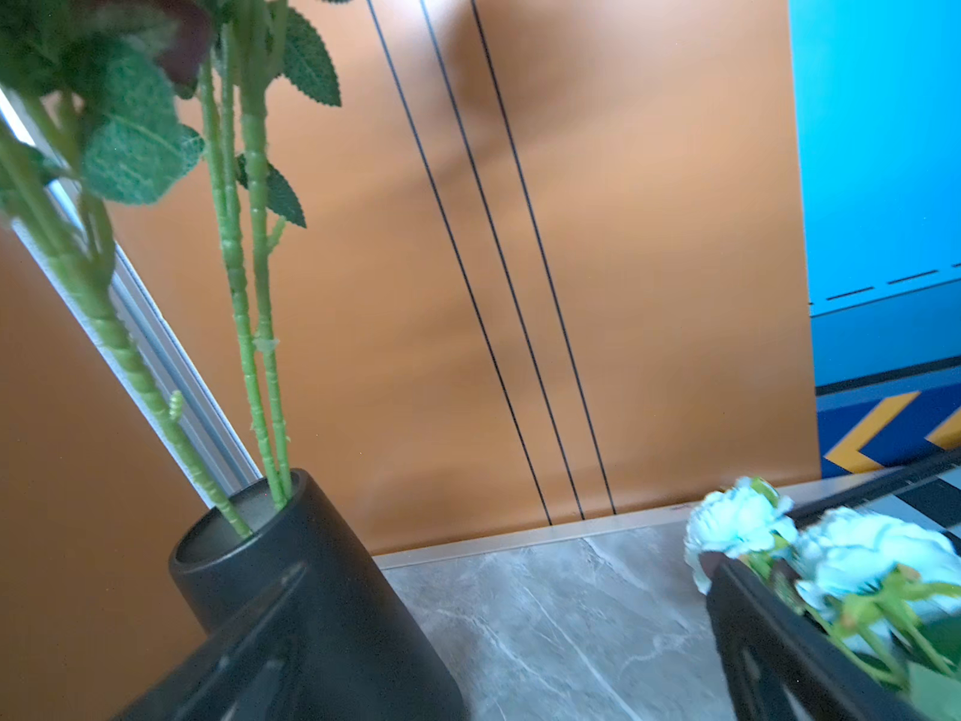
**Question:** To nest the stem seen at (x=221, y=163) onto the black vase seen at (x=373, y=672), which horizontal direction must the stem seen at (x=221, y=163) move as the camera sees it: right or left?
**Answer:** right

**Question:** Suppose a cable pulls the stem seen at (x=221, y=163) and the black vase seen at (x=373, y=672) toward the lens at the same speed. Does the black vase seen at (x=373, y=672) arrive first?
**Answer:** no

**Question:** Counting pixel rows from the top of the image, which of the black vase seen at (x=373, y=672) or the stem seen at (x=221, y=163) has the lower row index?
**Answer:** the stem

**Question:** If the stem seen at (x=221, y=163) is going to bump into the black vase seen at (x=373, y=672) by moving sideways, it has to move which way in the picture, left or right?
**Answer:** right

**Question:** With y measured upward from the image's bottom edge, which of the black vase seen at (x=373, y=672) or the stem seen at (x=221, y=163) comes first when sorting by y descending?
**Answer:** the stem

